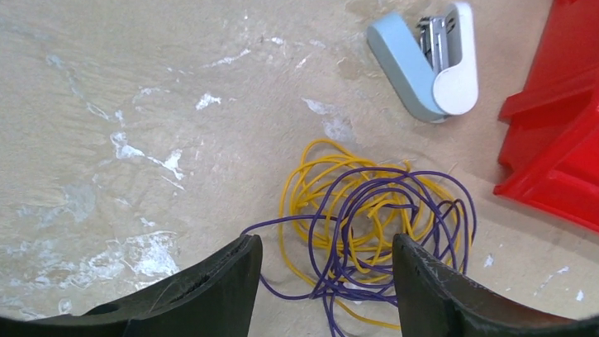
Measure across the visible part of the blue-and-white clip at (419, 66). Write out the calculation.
Actual size ≈ 4.9 cm
Opposite edges: (385, 72), (475, 58)
Apparent size = √((475 - 385)² + (72 - 58)²) = 91 px
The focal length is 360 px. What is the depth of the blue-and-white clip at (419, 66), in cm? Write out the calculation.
Depth = focal length · actual size / apparent size = 360 · 4.9 / 91 = 19.4 cm
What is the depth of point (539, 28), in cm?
22.9
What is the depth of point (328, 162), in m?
0.204
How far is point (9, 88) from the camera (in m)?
0.176
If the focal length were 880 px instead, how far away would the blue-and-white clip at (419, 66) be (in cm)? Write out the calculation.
Depth = focal length · actual size / apparent size = 880 · 4.9 / 91 = 47.4 cm
